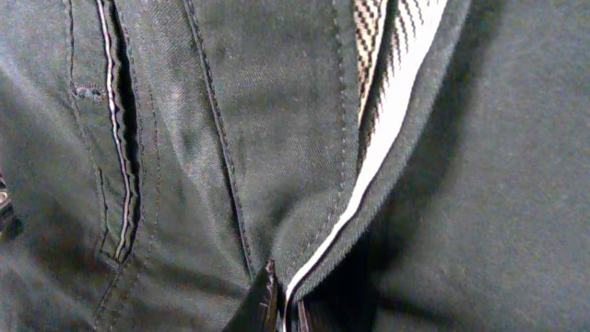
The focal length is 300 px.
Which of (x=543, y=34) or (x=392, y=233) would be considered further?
(x=392, y=233)

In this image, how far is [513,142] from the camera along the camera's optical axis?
7.4 cm

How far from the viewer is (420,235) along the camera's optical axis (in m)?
0.085

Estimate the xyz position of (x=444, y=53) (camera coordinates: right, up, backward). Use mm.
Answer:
(38, 27, -74)

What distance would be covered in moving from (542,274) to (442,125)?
42 millimetres

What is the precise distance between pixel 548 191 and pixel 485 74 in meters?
0.032

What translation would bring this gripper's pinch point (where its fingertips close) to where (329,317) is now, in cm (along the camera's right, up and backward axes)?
(0.8, 0.4, 3.5)

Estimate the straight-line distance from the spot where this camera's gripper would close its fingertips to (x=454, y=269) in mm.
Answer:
47

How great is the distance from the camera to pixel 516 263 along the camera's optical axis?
7.3 cm

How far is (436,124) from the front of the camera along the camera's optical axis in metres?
0.081

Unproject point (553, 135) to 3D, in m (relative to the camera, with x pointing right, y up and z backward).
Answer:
(0.062, 0.007, -0.070)

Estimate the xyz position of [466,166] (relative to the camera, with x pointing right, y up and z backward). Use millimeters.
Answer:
(47, 0, -79)

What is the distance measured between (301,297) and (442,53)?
0.068 m

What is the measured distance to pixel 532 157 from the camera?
7.2 centimetres

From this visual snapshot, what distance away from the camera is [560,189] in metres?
0.069

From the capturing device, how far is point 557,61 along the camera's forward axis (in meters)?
0.067

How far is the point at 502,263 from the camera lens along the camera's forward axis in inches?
2.96

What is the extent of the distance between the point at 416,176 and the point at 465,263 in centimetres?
2.6

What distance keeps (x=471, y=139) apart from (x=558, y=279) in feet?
0.123

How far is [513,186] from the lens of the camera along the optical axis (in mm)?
74

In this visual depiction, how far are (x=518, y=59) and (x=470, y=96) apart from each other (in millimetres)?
12
